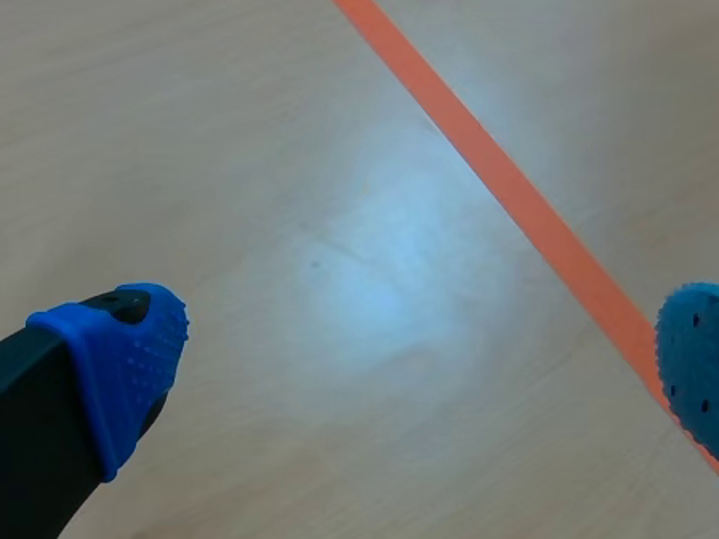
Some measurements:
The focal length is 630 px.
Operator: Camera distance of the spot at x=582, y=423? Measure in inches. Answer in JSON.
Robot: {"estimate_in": 9.6}
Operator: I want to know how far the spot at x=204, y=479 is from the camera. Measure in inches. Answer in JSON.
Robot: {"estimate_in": 9.3}
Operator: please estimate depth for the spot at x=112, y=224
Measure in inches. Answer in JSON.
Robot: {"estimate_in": 11.3}
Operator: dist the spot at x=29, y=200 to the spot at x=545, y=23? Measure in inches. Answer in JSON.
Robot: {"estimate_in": 10.8}
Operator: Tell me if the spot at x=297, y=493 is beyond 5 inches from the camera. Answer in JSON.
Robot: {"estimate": true}
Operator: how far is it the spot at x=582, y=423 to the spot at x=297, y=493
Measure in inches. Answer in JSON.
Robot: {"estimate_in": 4.5}
